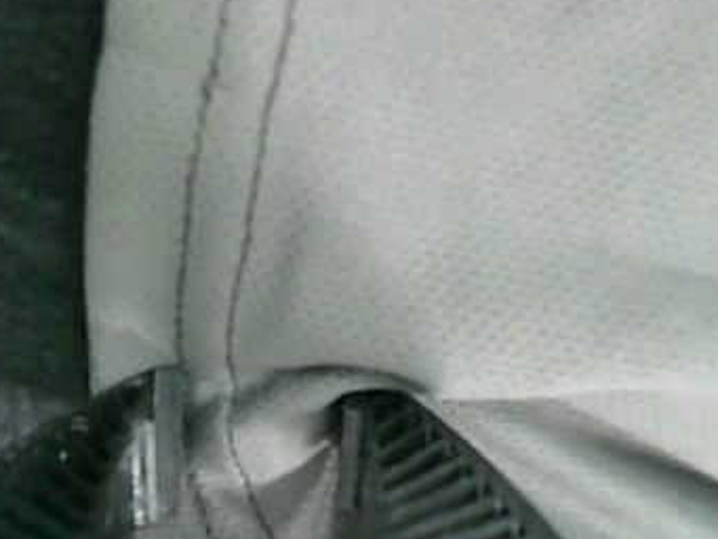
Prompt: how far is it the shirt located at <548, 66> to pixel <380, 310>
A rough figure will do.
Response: 4 cm

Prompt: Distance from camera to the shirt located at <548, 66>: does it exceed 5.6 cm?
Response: yes

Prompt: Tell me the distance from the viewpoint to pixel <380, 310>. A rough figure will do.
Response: 13 cm

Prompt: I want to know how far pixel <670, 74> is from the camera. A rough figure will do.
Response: 13 cm

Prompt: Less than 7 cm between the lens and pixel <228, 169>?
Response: no

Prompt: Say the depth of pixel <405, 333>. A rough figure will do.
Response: 13 cm

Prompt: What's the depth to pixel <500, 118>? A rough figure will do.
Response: 12 cm

